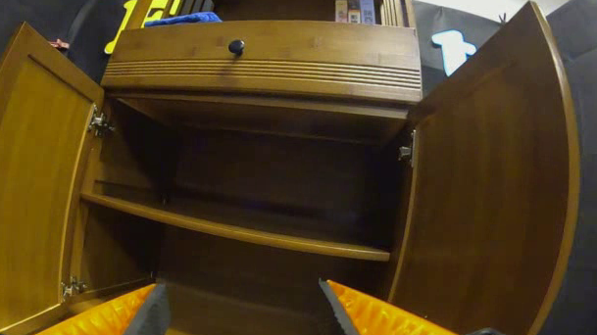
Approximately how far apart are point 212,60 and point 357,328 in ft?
1.606

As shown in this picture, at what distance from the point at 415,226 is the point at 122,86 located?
54.4 cm

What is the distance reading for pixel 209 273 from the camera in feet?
2.552

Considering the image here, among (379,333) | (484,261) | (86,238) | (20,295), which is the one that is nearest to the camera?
(379,333)

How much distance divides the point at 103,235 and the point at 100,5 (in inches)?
47.21

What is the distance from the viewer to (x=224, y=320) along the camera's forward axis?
691 mm

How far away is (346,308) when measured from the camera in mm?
126

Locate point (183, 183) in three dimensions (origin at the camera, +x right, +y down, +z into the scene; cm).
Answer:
(-31.3, 5.4, 82.6)

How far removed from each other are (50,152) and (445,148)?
0.566 m

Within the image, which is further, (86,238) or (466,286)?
(86,238)

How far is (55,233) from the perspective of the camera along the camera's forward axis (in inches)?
16.47

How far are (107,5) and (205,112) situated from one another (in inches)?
41.43

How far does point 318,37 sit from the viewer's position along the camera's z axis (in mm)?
472

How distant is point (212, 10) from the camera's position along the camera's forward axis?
0.977 m

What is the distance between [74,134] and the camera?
1.470 feet

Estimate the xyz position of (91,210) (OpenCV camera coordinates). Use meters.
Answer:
(-0.393, 0.103, 0.511)

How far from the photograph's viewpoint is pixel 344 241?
1.714ft

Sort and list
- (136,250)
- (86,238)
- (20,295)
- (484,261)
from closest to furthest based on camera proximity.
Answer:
(484,261) < (20,295) < (86,238) < (136,250)

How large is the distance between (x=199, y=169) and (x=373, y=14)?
68.2cm

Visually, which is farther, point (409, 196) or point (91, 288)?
point (91, 288)

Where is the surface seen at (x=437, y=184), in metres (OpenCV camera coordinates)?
(0.159, 0.024, 0.336)

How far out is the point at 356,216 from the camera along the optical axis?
0.791 m

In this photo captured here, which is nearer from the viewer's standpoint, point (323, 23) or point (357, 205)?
point (323, 23)
